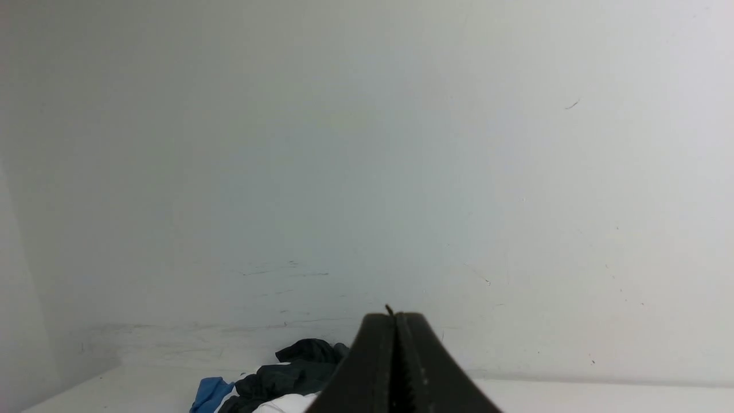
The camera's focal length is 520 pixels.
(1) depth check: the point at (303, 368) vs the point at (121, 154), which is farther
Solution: the point at (121, 154)
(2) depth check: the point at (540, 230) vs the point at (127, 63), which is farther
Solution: the point at (127, 63)
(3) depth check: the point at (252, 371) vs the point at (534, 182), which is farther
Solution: the point at (252, 371)
